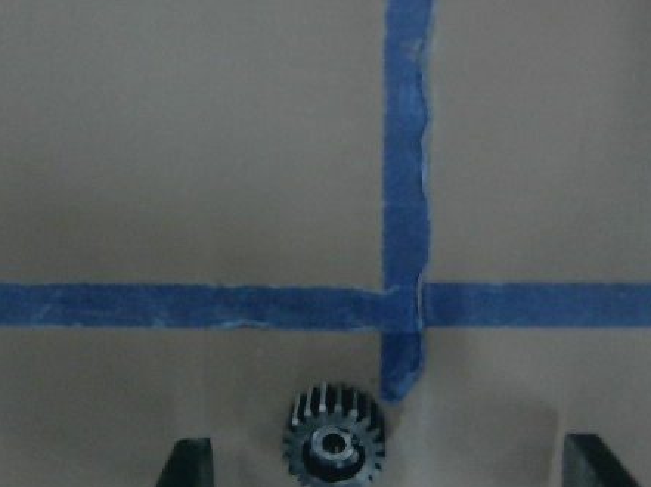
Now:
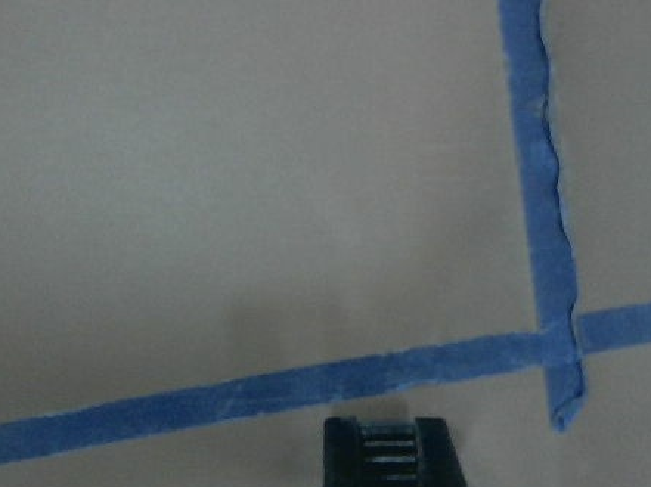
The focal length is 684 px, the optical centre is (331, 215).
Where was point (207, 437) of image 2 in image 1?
[19, 339]
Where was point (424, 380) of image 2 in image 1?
[253, 321]
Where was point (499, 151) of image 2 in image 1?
[365, 89]
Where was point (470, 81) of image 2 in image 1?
[344, 7]
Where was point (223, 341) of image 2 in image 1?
[48, 241]
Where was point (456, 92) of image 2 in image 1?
[328, 16]
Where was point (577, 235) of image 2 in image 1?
[437, 196]
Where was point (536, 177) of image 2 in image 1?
[401, 126]
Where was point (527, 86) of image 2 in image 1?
[405, 23]
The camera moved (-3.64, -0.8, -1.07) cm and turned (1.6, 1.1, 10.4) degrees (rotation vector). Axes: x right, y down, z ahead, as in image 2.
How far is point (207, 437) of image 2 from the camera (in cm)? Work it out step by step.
In image 1: (19, 339)
Lens distortion: small
Without the rotation = (19, 339) rotated by (-1.6, -1.1, -10.4) degrees = (31, 416)
Shift in x = 31 - 207 = -176 px
Pixels from centre = 31 - 331 = -300 px
Depth = (focal length × move right - pixels from centre × move ahead) / shift = (684 × (-3.64) - (-300) × (-1.07)) / (-176) = (-2489.76 - 321) / (-176) = -2810.76 / (-176) = 16.0 cm
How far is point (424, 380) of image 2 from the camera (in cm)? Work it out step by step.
In image 1: (253, 321)
Lens distortion: small
Without the rotation = (253, 321) rotated by (-1.6, -1.1, -10.4) degrees = (262, 354)
Shift in x = 262 - 424 = -162 px
Pixels from centre = 262 - 331 = -69 px
Depth = (focal length × move right - pixels from centre × move ahead) / shift = (684 × (-3.64) - (-69) × (-1.07)) / (-162) = (-2489.76 - 73.83) / (-162) = -2563.59 / (-162) = 15.8 cm
